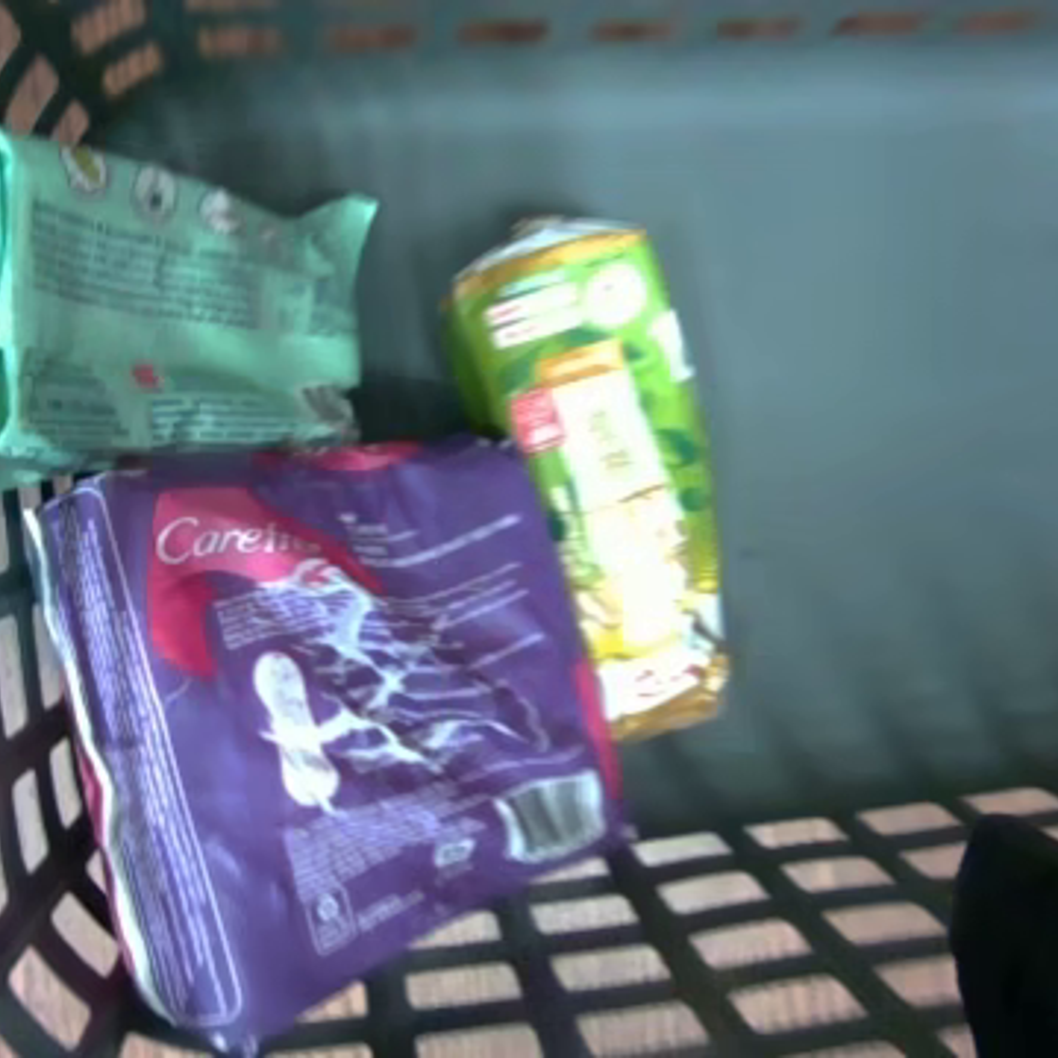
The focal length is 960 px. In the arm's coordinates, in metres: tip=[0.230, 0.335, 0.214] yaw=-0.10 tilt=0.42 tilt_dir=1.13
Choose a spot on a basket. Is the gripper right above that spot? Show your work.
Basket: pixel (1027, 265)
Spot straight below the gripper: (356, 659)
Error right in the picture ~ 0.220 m
Error up in the picture ~ 0.111 m
Picture right, in the arm's axes = (cos(yaw), sin(yaw)) = (cos(-0.10), sin(-0.10)) = (0.995, -0.100)
Picture up, in the arm's axes = (-sin(yaw), cos(yaw)) = (0.100, 0.995)
Move = error right * picture right + error up * picture up = 0.220 * (0.995, -0.100) + 0.111 * (0.100, 0.995) = (0.230, 0.088) m
New position = tip + move = (0.230, 0.335) + (0.230, 0.088) = (0.460, 0.423) m
Distance to move = sqrt(0.230**2 + 0.088**2) = 0.246 m
Lined up (within 0.02 m)? 0.246 >= 0.02, so no
